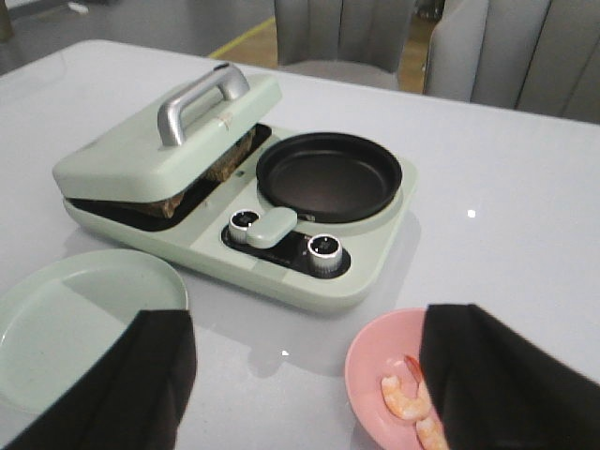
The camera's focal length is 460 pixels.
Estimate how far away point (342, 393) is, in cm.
39.5
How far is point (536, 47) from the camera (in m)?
1.148
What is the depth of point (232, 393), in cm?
39.6
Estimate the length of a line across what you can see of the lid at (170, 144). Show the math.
True span ≈ 25.5 cm
Endpoints: (84, 198), (274, 79)
Span in pixels = √((274 - 84)² + (198 - 79)²) = 224 px
